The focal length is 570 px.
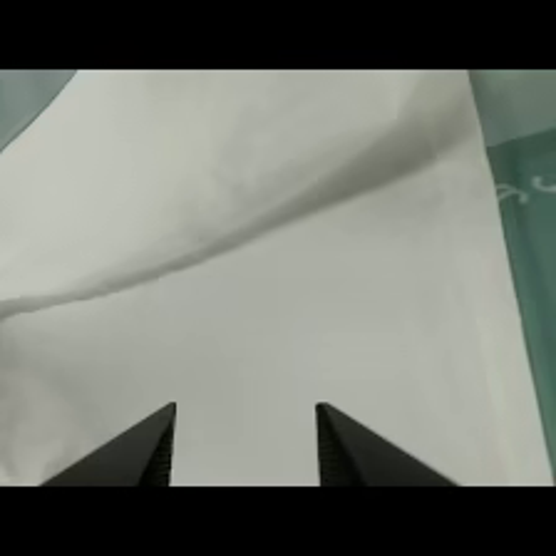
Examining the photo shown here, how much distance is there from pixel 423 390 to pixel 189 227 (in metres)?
0.167

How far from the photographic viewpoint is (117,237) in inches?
15.62

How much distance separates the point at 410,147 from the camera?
24.0 cm

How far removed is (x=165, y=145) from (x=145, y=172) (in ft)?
0.088

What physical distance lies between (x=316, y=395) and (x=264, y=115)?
0.150 m

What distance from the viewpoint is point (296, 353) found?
0.311 metres

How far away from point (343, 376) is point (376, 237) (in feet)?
0.246

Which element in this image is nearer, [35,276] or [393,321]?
[393,321]

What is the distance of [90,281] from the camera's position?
0.435 meters

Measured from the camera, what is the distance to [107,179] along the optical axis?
388 mm

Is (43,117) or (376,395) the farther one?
(43,117)

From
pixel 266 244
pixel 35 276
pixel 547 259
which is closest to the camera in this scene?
pixel 547 259

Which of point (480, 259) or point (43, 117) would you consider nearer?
point (480, 259)

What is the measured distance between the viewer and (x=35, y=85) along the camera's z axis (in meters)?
0.416

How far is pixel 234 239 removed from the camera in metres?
0.323

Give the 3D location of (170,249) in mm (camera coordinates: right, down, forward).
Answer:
(-46, -38, 364)

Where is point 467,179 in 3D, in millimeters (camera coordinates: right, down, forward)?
(90, -51, 226)

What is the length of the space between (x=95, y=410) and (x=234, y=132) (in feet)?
0.897

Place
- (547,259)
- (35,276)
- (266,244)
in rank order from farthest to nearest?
(35,276) > (266,244) > (547,259)

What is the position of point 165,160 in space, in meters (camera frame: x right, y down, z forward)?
(-0.046, -0.090, 0.345)

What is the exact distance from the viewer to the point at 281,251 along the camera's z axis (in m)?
0.302

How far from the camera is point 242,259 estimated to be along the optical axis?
323 mm
